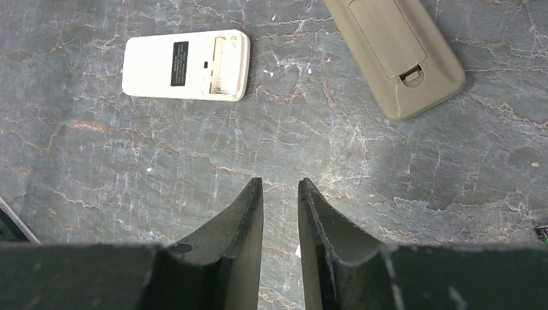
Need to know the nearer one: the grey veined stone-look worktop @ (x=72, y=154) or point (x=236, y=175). point (x=236, y=175)
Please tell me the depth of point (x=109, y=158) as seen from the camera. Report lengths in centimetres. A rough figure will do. about 35 cm
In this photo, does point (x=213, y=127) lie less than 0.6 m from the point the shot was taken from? yep
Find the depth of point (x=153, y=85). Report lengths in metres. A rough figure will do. about 0.29 m
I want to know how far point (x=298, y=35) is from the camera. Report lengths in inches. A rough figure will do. about 10 in
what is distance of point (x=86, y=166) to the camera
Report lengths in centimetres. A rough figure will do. about 37 cm
